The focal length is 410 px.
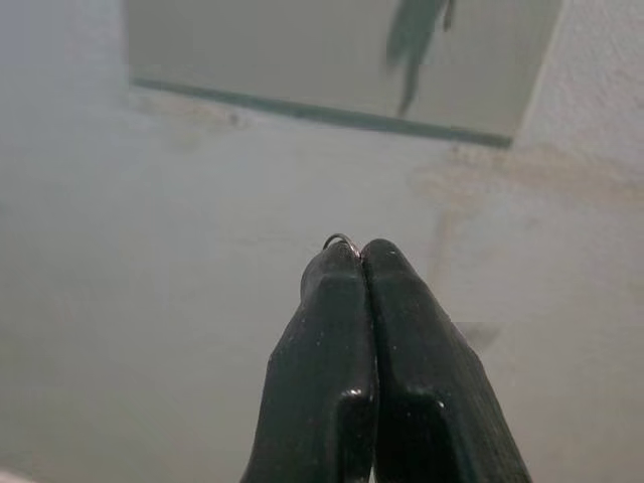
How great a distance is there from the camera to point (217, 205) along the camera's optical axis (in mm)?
340

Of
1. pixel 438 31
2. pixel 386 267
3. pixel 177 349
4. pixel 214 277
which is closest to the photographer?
pixel 386 267

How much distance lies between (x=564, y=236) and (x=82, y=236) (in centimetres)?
42.2

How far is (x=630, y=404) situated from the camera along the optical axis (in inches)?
12.72

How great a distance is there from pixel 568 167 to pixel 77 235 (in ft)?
1.40

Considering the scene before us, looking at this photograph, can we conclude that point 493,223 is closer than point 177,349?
Yes

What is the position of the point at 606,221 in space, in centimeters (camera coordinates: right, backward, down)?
(18.9, -26.8, -1.0)

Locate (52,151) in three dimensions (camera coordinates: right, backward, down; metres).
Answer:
(-0.240, -0.359, -0.076)

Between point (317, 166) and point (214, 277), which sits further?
point (214, 277)

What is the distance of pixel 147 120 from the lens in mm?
319

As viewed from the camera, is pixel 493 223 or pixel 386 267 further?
pixel 493 223

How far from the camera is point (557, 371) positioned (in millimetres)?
328

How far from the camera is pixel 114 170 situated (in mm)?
351

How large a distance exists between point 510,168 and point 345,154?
11.1 cm

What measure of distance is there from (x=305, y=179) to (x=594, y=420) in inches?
12.33

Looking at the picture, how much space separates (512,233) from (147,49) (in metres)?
0.29

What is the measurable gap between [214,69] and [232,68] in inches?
0.55

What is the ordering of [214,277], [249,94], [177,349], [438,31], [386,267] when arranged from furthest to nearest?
[177,349] → [214,277] → [249,94] → [438,31] → [386,267]

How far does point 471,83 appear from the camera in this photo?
0.808ft

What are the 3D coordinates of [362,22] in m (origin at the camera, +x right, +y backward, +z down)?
(0.025, -0.245, -0.130)

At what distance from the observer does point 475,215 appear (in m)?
0.29

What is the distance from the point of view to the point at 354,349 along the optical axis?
61mm

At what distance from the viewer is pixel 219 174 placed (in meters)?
0.33
